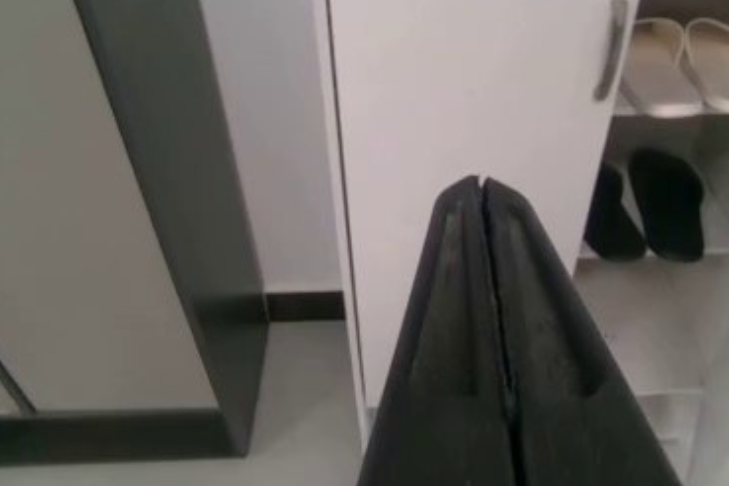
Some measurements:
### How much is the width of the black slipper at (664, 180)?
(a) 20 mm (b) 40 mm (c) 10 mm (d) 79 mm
(d)

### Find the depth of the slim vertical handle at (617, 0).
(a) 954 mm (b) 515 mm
(b)

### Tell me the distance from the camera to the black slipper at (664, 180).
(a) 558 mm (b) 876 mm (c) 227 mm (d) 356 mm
(b)

